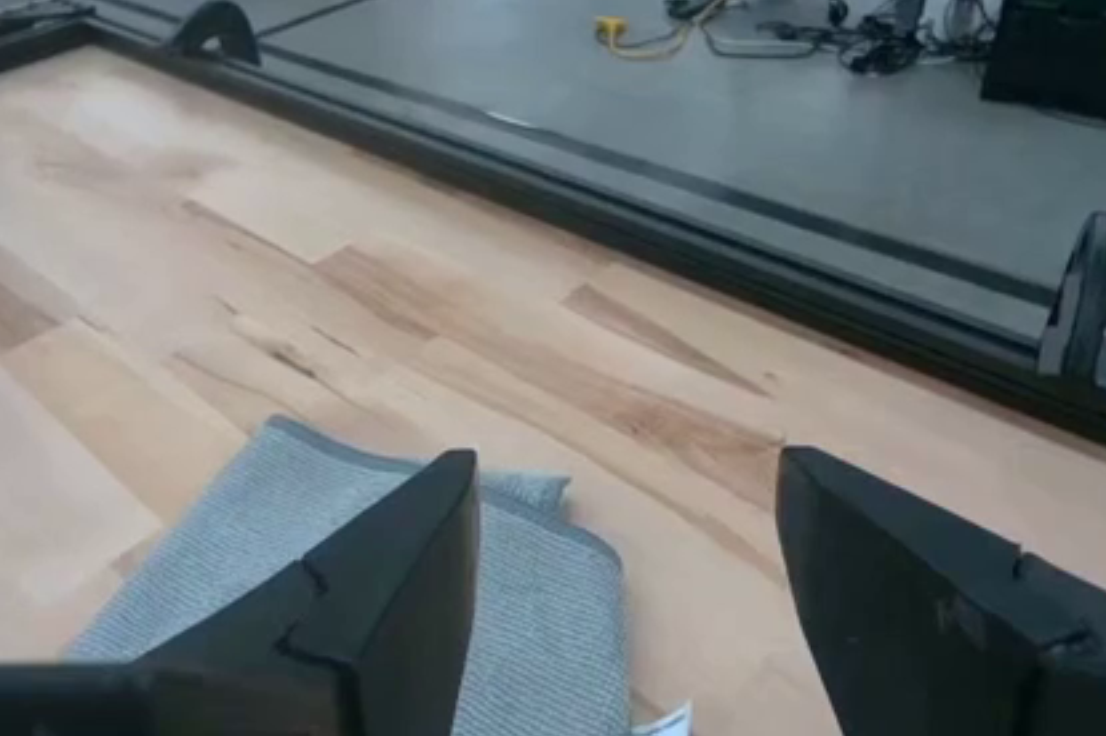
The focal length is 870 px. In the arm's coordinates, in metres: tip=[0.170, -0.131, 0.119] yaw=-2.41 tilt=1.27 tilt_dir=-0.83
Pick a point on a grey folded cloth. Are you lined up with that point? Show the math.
Grey folded cloth: at (539, 657)
Going straight down, the gripper lands: below the picture
Gap right in the picture ≈ -0.016 m
Gap up in the picture ≈ 0.057 m
Picture right, in the arm's axes = (cos(yaw), sin(yaw)) = (cos(-2.41), sin(-2.41)) = (-0.744, -0.668)
Picture up, in the arm's axes = (-sin(yaw), cos(yaw)) = (0.668, -0.744)
Move = gap right · picture right + gap up · picture up = -0.016 · (-0.744, -0.668) + 0.057 · (0.668, -0.744) = (0.050, -0.032) m
Goal = tip + move = (0.170, -0.131) + (0.050, -0.032) = (0.220, -0.163) m
Length of the move = √(0.050² + (-0.032)²) = 0.059 m
Lined up (within 0.02 m)? 0.059 ≥ 0.02, so no
